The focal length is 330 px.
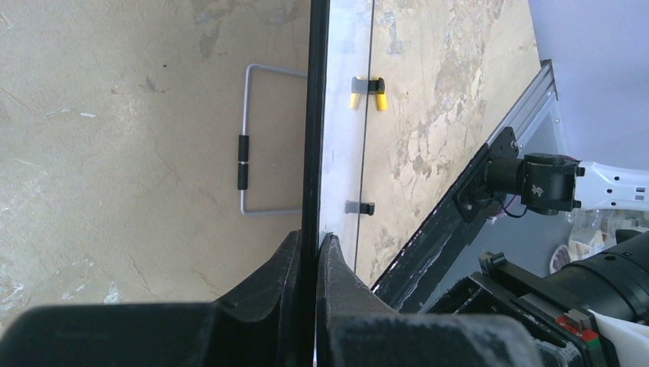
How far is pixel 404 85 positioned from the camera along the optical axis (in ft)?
1.476

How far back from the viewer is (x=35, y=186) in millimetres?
243

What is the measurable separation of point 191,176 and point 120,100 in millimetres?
84

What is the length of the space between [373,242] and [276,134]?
21.1 centimetres

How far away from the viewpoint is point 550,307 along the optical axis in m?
0.188

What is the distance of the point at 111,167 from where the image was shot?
26.9cm

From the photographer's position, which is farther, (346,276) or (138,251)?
(138,251)

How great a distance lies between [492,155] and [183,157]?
52.0 centimetres

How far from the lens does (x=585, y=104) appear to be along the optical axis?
68.6cm

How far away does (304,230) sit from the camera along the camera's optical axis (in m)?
0.113

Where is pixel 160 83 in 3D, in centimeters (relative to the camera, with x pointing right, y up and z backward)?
(-14.6, 8.8, -28.0)

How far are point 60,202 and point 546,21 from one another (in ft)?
2.627

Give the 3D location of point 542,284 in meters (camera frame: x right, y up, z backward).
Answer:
(0.133, -0.062, -0.204)

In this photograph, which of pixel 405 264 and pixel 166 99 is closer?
pixel 166 99

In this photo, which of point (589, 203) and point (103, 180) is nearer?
point (103, 180)

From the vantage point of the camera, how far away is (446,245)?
0.555m

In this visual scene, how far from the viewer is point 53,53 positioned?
23.8 centimetres
